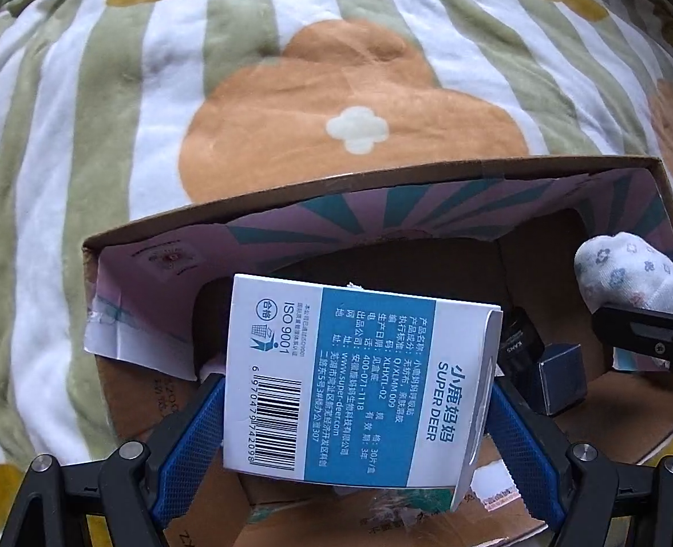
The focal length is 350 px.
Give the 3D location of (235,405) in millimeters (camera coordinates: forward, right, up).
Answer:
(100, -32, -40)

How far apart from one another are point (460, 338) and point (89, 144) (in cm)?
34.1

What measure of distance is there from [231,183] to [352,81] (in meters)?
0.14

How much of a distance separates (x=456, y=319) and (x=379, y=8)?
0.39 metres

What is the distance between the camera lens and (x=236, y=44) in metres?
0.29

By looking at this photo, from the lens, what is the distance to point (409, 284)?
0.757ft

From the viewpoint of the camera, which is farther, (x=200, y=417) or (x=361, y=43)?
(x=361, y=43)

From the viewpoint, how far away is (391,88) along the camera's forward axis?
0.932 ft

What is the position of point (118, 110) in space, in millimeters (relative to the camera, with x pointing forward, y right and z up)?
(265, -209, 159)

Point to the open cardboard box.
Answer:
(359, 199)

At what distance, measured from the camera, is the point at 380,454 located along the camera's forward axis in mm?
96

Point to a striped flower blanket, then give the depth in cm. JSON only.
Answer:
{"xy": [301, 50], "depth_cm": 29.3}

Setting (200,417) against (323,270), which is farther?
(323,270)

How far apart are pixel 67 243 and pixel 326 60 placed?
0.921ft

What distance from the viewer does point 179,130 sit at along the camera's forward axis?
10.38 inches

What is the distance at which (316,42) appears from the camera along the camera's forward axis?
296 mm

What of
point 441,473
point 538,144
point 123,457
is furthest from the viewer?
point 538,144

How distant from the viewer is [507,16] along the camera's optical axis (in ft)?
1.10

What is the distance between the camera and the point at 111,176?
0.810 ft

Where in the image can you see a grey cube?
(561, 385)
